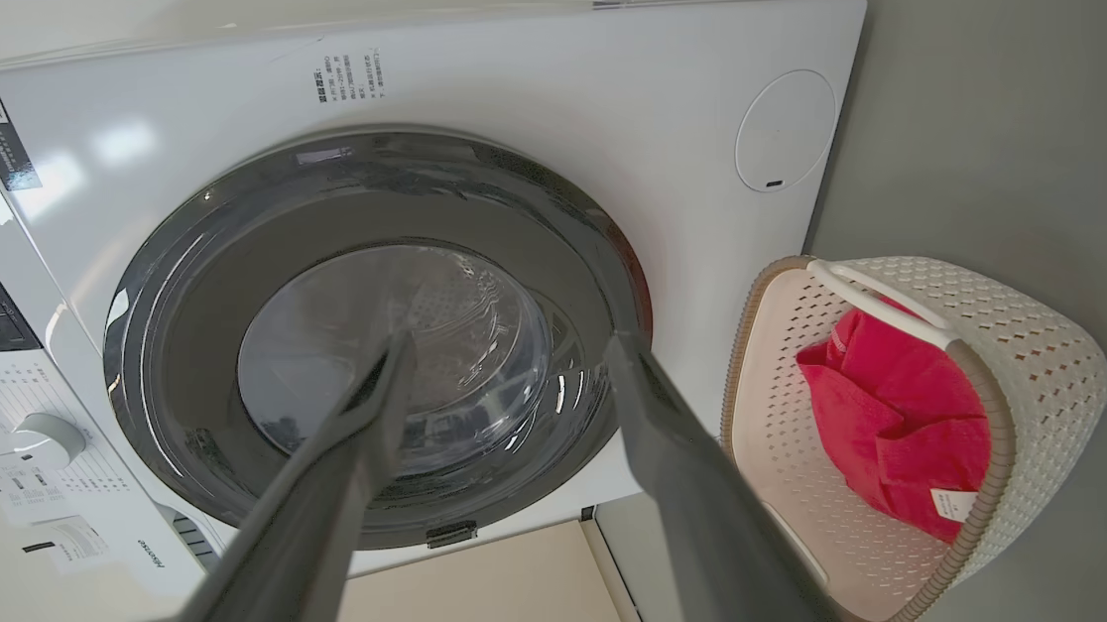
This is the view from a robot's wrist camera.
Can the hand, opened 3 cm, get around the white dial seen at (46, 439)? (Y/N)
N
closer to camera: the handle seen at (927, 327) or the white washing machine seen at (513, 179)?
The handle
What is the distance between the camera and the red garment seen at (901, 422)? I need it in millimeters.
399 mm
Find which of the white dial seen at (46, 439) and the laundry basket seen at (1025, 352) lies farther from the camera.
The white dial
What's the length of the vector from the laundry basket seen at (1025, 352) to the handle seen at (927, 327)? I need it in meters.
0.061 m
